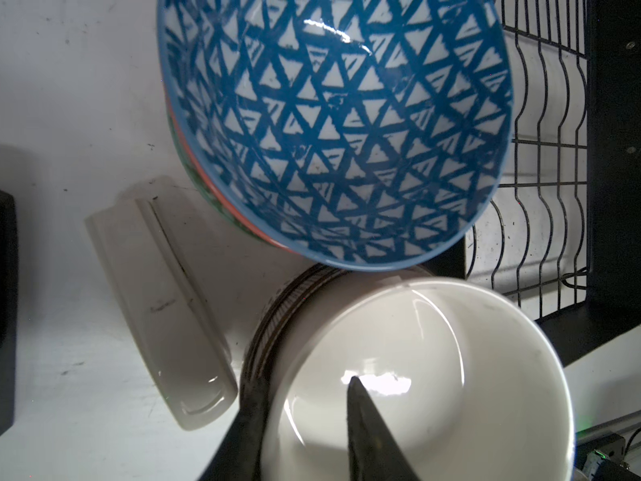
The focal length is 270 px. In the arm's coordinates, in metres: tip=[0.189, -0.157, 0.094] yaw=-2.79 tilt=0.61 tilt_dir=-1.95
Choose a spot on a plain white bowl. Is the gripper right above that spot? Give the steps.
Plain white bowl: pixel (456, 366)
Going straight down, the gripper lands at: (246, 317)
Offset right in the picture ~ 0.082 m
Offset up in the picture ~ -0.010 m
Picture right, in the arm's axes = (cos(yaw), sin(yaw)) = (cos(-2.79), sin(-2.79)) = (-0.939, -0.344)
Picture up, in the arm's axes = (-sin(yaw), cos(yaw)) = (0.344, -0.939)
Move = offset right * picture right + offset up * picture up = 0.082 * (-0.939, -0.344) + (-0.010) * (0.344, -0.939) = (-0.080, -0.019) m
New position = tip + move = (0.189, -0.157) + (-0.080, -0.019) = (0.109, -0.176) m
Length of the move = sqrt((-0.080)**2 + (-0.019)**2) = 0.082 m
Lined up (within 0.02 m)? 0.082 >= 0.02, so no
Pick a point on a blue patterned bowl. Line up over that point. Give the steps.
Blue patterned bowl: pixel (341, 106)
Going straight down, the gripper lands at: (246, 317)
Offset right in the picture ~ 0.033 m
Offset up in the picture ~ 0.108 m
Picture right, in the arm's axes = (cos(yaw), sin(yaw)) = (cos(-2.79), sin(-2.79)) = (-0.939, -0.344)
Picture up, in the arm's axes = (-sin(yaw), cos(yaw)) = (0.344, -0.939)
Move = offset right * picture right + offset up * picture up = 0.033 * (-0.939, -0.344) + 0.108 * (0.344, -0.939) = (0.006, -0.113) m
New position = tip + move = (0.189, -0.157) + (0.006, -0.113) = (0.195, -0.270) m
Length of the move = sqrt(0.006**2 + (-0.113)**2) = 0.113 m
Lined up to begin with (within 0.02 m)? 0.113 >= 0.02, so no
